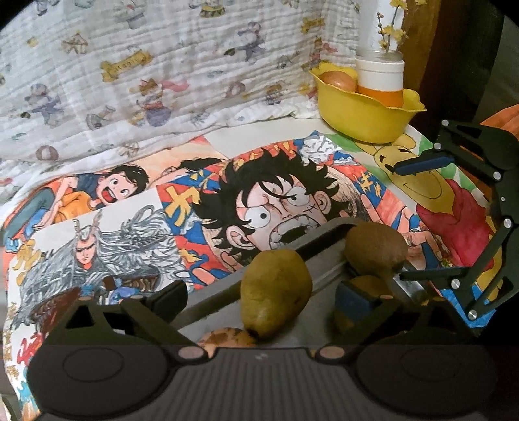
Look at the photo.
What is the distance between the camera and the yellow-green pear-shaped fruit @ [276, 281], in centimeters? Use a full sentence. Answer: In camera coordinates, the yellow-green pear-shaped fruit @ [276, 281] has a depth of 16.9cm.
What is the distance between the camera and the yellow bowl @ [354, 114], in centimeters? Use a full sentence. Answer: In camera coordinates, the yellow bowl @ [354, 114] has a depth of 33.1cm.
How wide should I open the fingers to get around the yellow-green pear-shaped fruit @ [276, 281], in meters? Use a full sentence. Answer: The estimated width of the yellow-green pear-shaped fruit @ [276, 281] is 0.053m.
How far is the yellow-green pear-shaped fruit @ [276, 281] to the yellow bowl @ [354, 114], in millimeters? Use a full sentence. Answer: The real-world distance between the yellow-green pear-shaped fruit @ [276, 281] and the yellow bowl @ [354, 114] is approximately 300mm.
